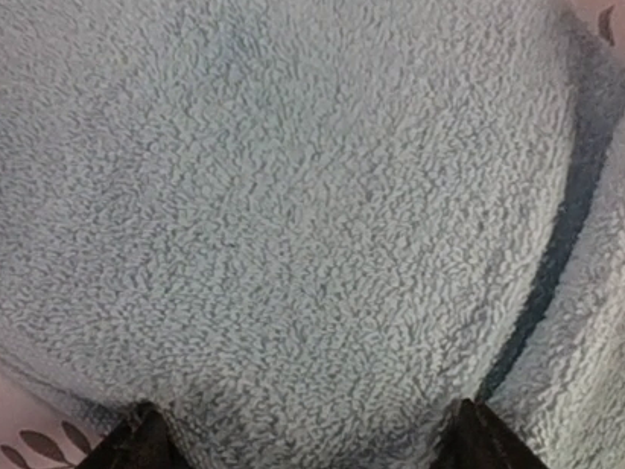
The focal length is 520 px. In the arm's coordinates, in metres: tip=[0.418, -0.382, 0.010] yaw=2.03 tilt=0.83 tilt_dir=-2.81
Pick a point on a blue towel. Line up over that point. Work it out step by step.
Blue towel: pixel (231, 145)
Spot straight below the gripper: (311, 431)
Gap right in the picture ≈ -0.017 m
Gap up in the picture ≈ 0.058 m
Picture right, in the arm's axes = (cos(yaw), sin(yaw)) = (cos(2.03), sin(2.03)) = (-0.443, 0.896)
Picture up, in the arm's axes = (-sin(yaw), cos(yaw)) = (-0.896, -0.443)
Move = gap right * picture right + gap up * picture up = -0.017 * (-0.443, 0.896) + 0.058 * (-0.896, -0.443) = (-0.044, -0.041) m
Target = tip + move = (0.418, -0.382) + (-0.044, -0.041) = (0.374, -0.423) m
Length of the move = sqrt((-0.044)^2 + (-0.041)^2) = 0.060 m
Lined up to begin with (within 0.02 m)? 0.060 >= 0.02, so no
